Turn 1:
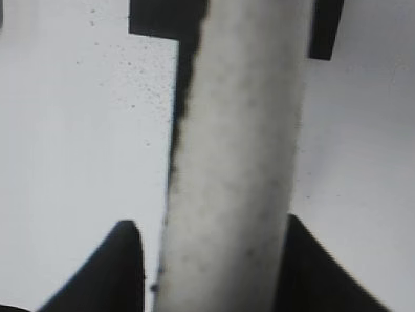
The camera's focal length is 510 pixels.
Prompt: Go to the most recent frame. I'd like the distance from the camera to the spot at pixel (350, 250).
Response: 10.0 in.

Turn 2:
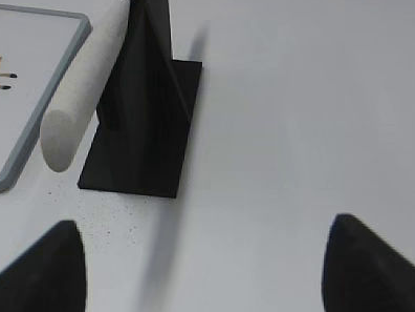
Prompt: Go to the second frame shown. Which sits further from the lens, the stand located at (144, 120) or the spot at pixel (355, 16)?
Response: The spot at pixel (355, 16).

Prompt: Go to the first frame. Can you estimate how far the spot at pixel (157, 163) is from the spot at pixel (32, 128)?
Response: 2.3 in.

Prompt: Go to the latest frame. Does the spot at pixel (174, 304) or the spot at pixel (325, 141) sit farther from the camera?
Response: The spot at pixel (325, 141).

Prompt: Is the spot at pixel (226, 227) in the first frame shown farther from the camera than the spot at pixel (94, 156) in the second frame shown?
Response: No.

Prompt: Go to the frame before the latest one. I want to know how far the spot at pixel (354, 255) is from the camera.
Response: 10.1 in.

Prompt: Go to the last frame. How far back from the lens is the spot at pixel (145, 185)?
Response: 16.0 in.

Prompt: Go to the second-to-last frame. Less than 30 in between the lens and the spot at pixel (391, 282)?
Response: Yes.

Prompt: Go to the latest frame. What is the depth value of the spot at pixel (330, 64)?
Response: 19.7 in.

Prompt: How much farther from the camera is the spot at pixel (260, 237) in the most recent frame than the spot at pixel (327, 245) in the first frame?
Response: 5.0 in.

